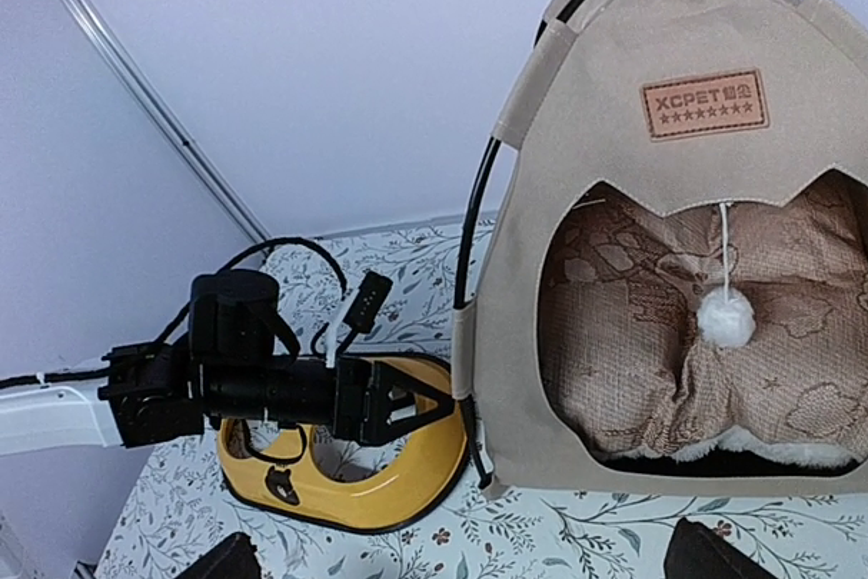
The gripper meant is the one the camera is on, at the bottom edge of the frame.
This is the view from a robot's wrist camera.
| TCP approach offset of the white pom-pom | 7.5 inches |
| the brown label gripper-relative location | 4.8 inches to the right / 3.7 inches up / 6.8 inches forward |
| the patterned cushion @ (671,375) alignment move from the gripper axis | 5.9 inches to the right / 3.6 inches down |
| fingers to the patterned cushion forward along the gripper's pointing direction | 8.3 inches |
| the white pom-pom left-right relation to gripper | Right |
